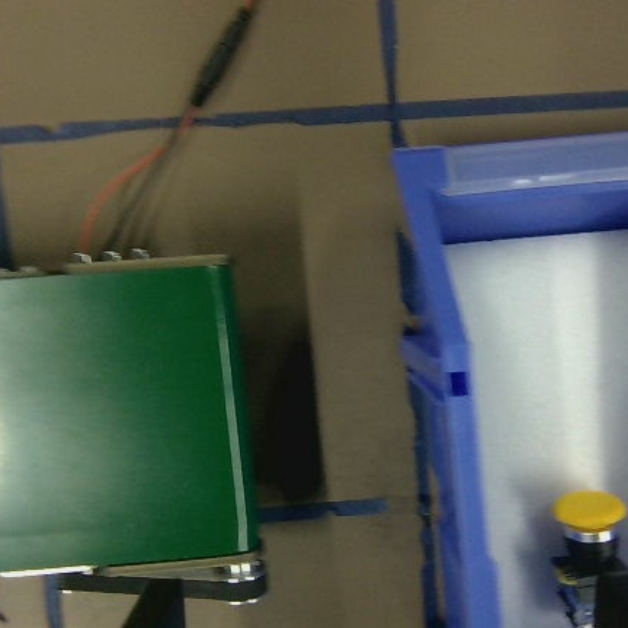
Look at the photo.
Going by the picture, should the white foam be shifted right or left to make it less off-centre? left
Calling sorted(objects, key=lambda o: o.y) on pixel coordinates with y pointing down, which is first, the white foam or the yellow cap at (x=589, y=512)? the white foam
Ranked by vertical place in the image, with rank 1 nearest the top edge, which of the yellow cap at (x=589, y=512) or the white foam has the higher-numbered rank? the yellow cap
